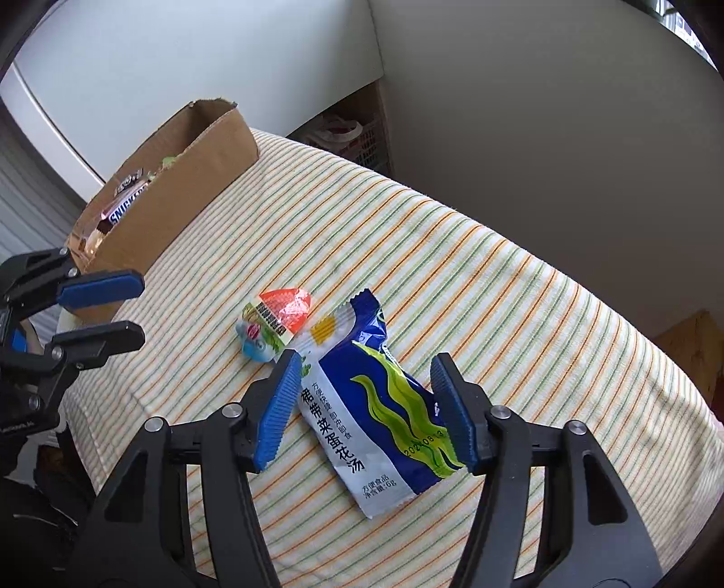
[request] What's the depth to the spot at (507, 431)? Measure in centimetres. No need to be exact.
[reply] I'd say 6 centimetres.
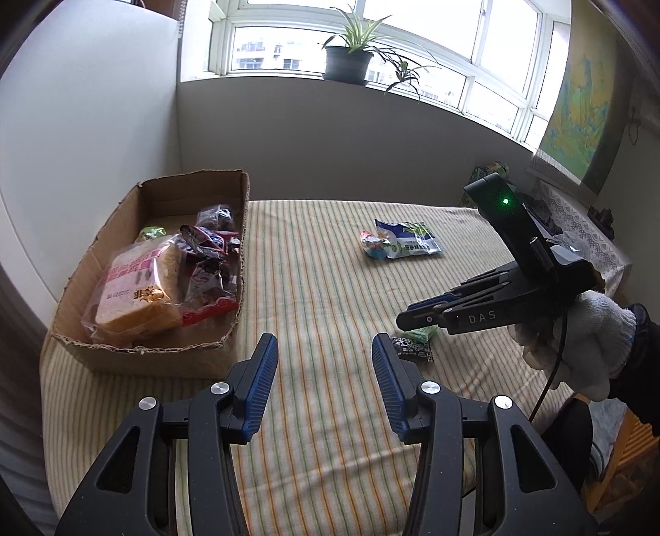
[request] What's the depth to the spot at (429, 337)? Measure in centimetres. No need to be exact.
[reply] I'd say 23 centimetres.
